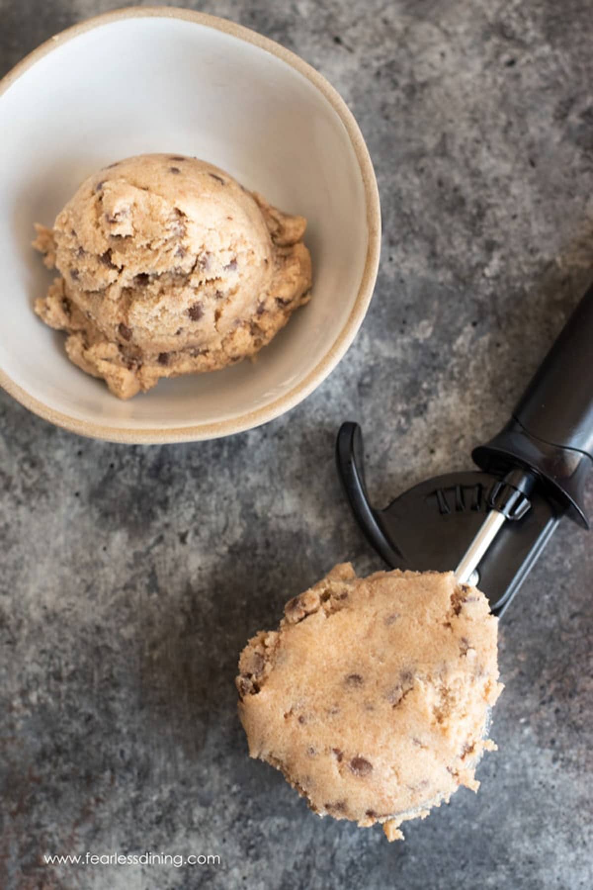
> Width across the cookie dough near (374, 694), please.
59 mm.
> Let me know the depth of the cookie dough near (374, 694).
263 mm.
